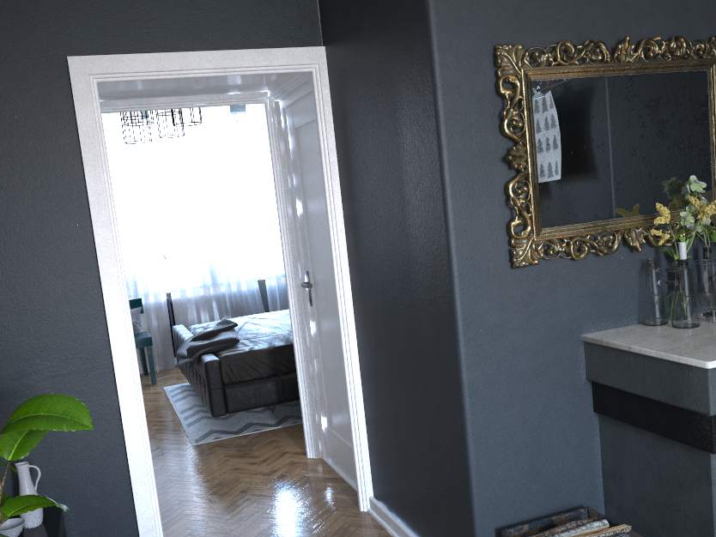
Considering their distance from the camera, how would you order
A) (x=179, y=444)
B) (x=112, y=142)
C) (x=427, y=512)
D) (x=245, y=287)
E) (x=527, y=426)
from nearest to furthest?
1. (x=527, y=426)
2. (x=427, y=512)
3. (x=179, y=444)
4. (x=112, y=142)
5. (x=245, y=287)

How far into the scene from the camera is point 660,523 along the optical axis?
2625 millimetres

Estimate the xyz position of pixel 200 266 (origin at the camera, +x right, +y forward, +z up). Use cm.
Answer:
(-165, 796, 2)

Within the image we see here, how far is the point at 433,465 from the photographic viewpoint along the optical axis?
301 centimetres

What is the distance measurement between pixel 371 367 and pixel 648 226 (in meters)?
1.38

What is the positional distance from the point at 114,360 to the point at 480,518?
170 cm

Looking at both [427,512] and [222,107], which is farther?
[222,107]

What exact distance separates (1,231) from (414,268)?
1.74 meters

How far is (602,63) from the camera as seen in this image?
276cm

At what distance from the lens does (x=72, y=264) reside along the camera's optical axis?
3.29 m

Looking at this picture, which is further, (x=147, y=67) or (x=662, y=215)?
(x=147, y=67)

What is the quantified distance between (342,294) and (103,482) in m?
1.39

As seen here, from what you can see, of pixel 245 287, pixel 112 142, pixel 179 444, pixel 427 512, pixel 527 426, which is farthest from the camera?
pixel 245 287

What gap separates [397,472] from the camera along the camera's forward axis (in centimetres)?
341

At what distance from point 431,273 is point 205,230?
215 inches

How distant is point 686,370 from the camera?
236 centimetres

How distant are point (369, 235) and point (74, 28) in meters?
1.52

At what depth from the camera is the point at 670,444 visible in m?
2.53

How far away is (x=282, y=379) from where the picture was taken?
5.43 metres

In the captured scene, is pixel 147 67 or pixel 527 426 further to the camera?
pixel 147 67

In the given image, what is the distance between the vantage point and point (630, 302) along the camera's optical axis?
2908 millimetres

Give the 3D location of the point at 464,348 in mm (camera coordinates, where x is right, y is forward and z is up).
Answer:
(373, 2674, -283)

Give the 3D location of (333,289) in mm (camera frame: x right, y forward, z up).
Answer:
(-131, 4058, -113)
